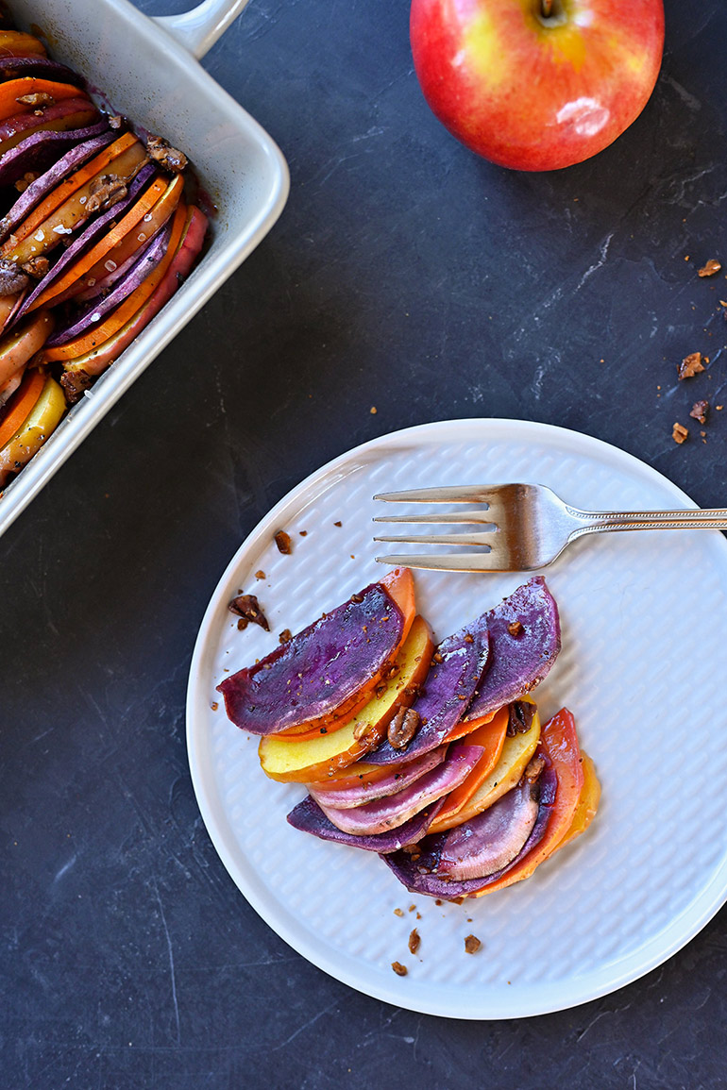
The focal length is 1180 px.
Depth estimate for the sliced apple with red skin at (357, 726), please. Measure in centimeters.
38.0
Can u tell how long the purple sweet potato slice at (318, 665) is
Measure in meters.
0.070
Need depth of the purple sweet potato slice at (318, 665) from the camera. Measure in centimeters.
38.7
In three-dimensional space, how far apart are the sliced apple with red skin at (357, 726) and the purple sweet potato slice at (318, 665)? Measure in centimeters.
2.4
